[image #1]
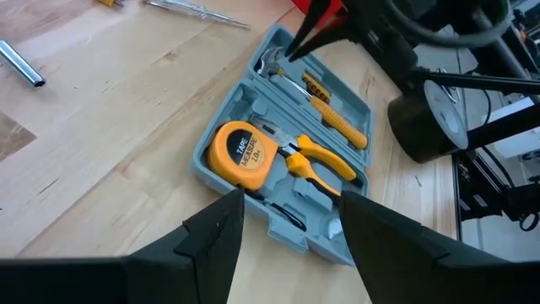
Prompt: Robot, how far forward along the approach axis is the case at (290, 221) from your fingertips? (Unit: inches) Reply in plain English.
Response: Along where the gripper points, the separation between its tips and the case at (290, 221) is 4.9 inches.

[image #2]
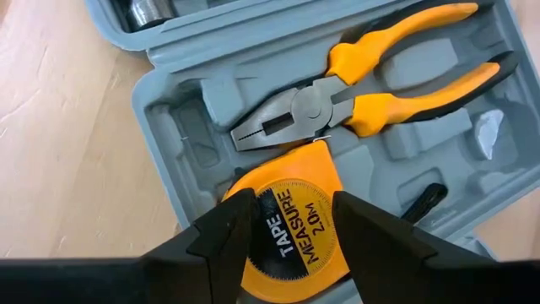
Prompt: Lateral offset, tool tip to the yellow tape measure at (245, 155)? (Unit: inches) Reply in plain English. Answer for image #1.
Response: With respect to the gripper tips, the lateral displacement of the yellow tape measure at (245, 155) is 1.4 inches left.

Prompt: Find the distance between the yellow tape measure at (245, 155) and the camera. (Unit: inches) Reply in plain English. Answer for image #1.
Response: From where the picture was taken, the yellow tape measure at (245, 155) is about 9.6 inches away.

